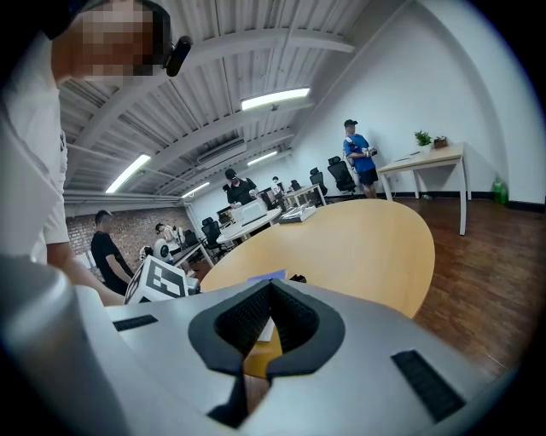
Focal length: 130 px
**Question:** How much more remote from the camera is the point at <277, 164> than the point at <293, 136>, in meters? Reply in plain English.
**Answer:** Roughly 0.91 m farther from the camera.

**Question:** Let me know the depth of the point at <187, 221>. (Unit: meters) Reply in plain English.
**Answer:** That's 5.24 m.

**Question:** For the point at <383, 284> and the point at <230, 101>, whose distance to the camera is larger? Reply in plain English.
**Answer:** The point at <230, 101> is further.

